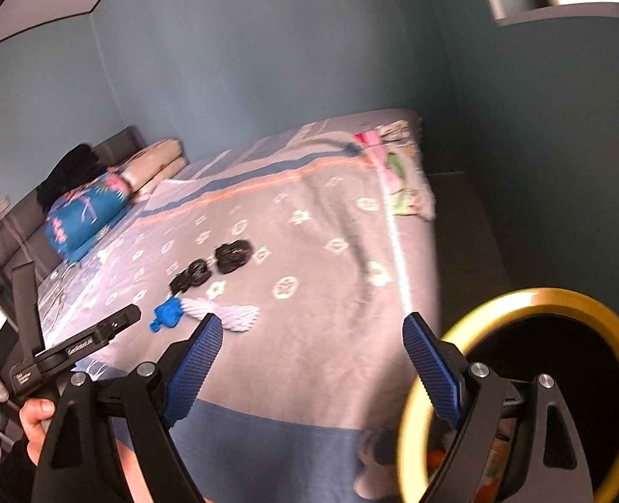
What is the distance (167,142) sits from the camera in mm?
1784

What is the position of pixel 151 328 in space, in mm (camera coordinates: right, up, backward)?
(-324, -159, -453)

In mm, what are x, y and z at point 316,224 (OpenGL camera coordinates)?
(15, 55, -528)

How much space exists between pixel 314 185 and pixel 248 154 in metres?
0.963

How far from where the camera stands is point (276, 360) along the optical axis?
0.326 metres

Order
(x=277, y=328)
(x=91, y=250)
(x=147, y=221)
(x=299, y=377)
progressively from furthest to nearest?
(x=91, y=250) → (x=147, y=221) → (x=277, y=328) → (x=299, y=377)

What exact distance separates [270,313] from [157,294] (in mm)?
352

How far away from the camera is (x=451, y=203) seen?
1.211m

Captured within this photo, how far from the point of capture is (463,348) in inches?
7.42

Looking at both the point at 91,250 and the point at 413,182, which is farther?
the point at 91,250

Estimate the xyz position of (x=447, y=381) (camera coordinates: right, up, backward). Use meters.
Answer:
(0.045, -0.043, -0.071)

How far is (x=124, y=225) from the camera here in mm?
1284

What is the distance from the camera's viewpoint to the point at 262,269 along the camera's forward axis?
497 mm

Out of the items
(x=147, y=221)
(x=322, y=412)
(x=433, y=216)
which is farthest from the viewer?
(x=147, y=221)

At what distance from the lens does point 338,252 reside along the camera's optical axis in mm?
451

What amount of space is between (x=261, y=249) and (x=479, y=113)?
1.105 m

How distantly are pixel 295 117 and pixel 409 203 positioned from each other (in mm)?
1350

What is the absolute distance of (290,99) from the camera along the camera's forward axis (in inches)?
58.45

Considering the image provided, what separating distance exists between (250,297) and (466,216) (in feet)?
3.627

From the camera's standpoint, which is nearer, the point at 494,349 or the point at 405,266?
the point at 494,349

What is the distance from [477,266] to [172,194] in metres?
1.319

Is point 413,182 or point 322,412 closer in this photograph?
point 322,412

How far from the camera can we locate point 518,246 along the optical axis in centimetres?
67.0
